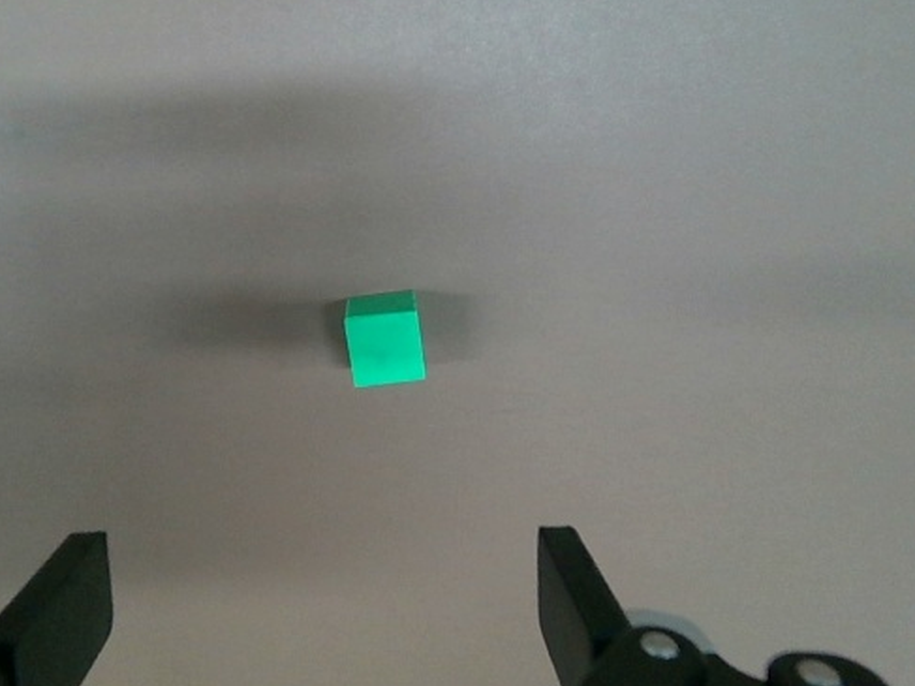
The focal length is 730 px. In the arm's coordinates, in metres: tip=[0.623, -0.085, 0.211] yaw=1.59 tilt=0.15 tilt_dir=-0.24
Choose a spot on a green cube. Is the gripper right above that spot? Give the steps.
Green cube: pixel (386, 341)
Spot straight below the gripper: (364, 281)
Error right in the picture ≈ 0.012 m
Error up in the picture ≈ -0.021 m
Picture right, in the arm's axes = (cos(yaw), sin(yaw)) = (cos(1.59), sin(1.59)) = (-0.019, 1.000)
Picture up, in the arm's axes = (-sin(yaw), cos(yaw)) = (-1.000, -0.019)
Move = error right * picture right + error up * picture up = 0.012 * (-0.019, 1.000) + (-0.021) * (-1.000, -0.019) = (0.021, 0.012) m
New position = tip + move = (0.623, -0.085) + (0.021, 0.012) = (0.644, -0.073) m
Length of the move = sqrt(0.021^2 + 0.012^2) = 0.024 m
Lined up (within 0.02 m)? 0.024 >= 0.02, so no
